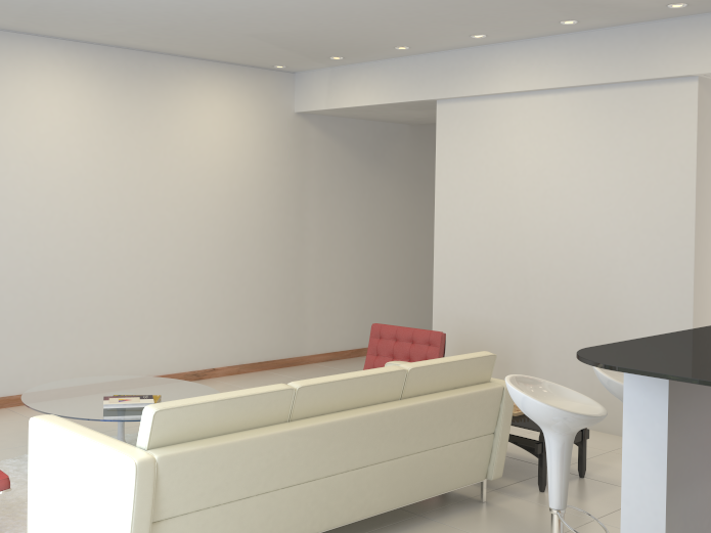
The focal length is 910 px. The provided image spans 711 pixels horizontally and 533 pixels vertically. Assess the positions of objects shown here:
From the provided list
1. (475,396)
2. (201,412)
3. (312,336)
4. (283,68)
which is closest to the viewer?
(201,412)

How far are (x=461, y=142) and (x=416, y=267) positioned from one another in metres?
3.26

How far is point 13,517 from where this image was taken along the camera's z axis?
5051 mm

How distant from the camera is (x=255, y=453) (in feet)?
13.4

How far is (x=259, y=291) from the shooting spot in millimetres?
9537

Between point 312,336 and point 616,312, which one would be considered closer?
point 616,312

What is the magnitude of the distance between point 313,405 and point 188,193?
4.84 meters

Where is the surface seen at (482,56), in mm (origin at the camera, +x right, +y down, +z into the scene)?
(1116, -1845, 7914)

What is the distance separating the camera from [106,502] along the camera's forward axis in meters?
3.81

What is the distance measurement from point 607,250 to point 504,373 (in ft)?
4.83

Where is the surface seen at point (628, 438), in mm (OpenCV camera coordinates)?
(1104, 693, 3751)

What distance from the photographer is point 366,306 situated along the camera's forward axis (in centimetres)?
1069

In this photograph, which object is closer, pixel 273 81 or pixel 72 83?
pixel 72 83

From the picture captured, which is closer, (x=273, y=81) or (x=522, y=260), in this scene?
(x=522, y=260)

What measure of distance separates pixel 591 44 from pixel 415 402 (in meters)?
3.73

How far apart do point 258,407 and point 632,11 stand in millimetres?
4171

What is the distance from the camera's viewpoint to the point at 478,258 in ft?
26.7

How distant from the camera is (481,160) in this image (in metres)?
8.08

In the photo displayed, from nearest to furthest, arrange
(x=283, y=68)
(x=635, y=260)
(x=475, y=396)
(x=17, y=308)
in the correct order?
(x=475, y=396) < (x=635, y=260) < (x=17, y=308) < (x=283, y=68)

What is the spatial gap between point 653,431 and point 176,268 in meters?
5.93

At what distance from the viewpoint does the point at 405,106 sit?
9017mm

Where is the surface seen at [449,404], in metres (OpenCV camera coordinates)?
(0.51, 0.75, 5.03)

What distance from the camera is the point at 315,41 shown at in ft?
25.6
